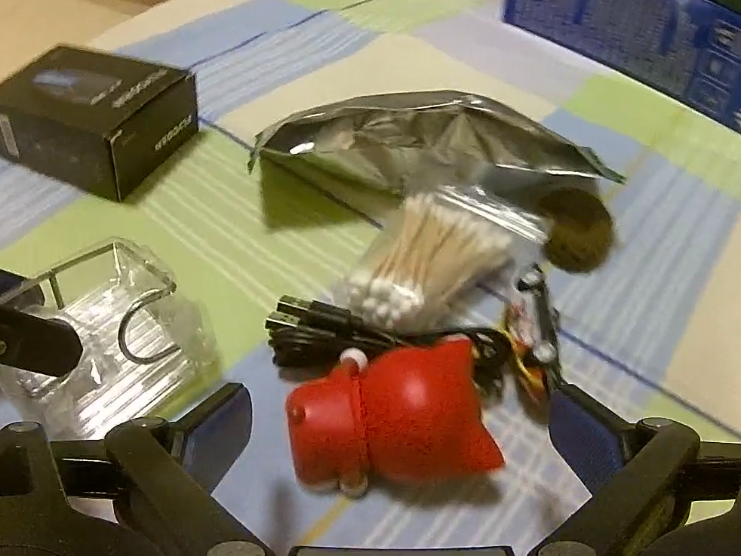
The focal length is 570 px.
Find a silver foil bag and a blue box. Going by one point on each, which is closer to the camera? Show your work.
Silver foil bag: at (425, 139), depth ≈ 26.2 cm
Blue box: at (689, 47), depth ≈ 36.3 cm
Compare the depths: 26.2 < 36.3
Closer to the camera: silver foil bag
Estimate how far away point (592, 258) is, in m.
0.261
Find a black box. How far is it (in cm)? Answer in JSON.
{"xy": [90, 118], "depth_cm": 24.9}
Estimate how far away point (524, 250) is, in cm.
25.7
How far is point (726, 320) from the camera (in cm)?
24.8
